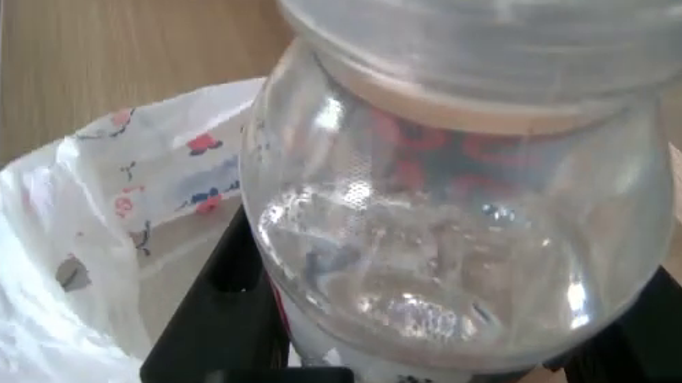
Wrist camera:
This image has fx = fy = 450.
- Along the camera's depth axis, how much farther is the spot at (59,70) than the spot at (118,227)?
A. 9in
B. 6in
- B
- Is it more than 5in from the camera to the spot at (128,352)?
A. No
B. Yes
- B
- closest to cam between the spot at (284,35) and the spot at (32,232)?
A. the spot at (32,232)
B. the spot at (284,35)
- A
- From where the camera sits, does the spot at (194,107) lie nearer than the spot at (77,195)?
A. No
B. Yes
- A
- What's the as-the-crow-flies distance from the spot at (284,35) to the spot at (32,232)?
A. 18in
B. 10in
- A
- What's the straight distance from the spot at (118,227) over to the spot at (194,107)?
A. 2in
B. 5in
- B
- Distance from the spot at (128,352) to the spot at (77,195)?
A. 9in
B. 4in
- B
